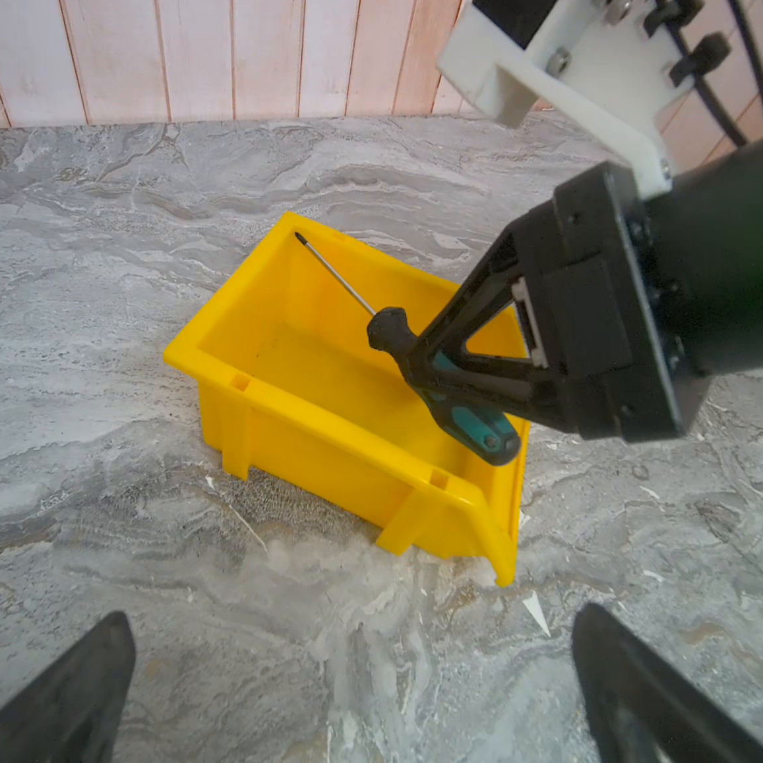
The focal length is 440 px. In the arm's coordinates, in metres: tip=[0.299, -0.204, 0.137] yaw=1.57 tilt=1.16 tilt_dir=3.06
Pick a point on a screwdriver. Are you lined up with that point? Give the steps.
Screwdriver: pixel (481, 428)
Where the gripper would land, going straight down: (297, 704)
Offset right in the image ≈ 0.064 m
Offset up in the image ≈ 0.082 m
Image right, in the arm's axes = (cos(yaw), sin(yaw)) = (cos(1.57), sin(1.57)) = (0.001, 1.000)
Image up, in the arm's axes = (-sin(yaw), cos(yaw)) = (-1.000, 0.001)
Move = offset right × image right + offset up × image up = 0.064 × (0.001, 1.000) + 0.082 × (-1.000, 0.001) = (-0.082, 0.064) m
Target = tip + move = (0.299, -0.204) + (-0.082, 0.064) = (0.217, -0.140) m
Distance to move = √((-0.082)² + 0.064²) = 0.104 m
Lined up (within 0.02 m)? 0.104 ≥ 0.02, so no
